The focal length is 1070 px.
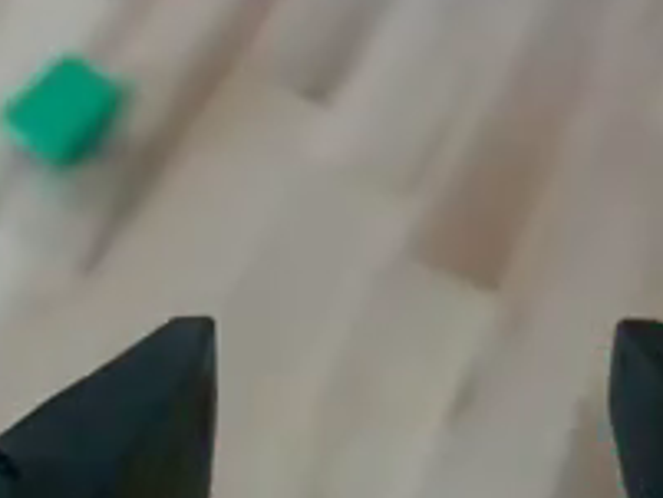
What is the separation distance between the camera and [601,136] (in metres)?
0.455

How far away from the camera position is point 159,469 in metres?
0.082

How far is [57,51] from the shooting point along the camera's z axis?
16.92 inches

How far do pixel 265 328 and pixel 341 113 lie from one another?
101mm

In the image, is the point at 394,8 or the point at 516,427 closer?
the point at 516,427

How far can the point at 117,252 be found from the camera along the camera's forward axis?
39.4 cm

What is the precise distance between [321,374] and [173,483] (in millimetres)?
299

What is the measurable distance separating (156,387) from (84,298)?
0.306 m

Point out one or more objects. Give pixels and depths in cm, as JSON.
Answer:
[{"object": "green cube", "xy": [57, 107], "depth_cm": 39.5}]

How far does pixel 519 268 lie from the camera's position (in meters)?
0.419

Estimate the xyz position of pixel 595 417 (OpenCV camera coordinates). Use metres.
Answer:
(0.097, 0.061, 0.396)

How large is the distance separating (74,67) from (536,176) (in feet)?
0.622

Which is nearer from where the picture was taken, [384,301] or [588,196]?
[384,301]

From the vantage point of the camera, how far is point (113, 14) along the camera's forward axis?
44.3 centimetres

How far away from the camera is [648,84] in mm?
473

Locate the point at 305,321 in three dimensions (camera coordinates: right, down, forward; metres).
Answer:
(-0.010, 0.026, 0.394)

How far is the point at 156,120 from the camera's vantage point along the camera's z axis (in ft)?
1.386
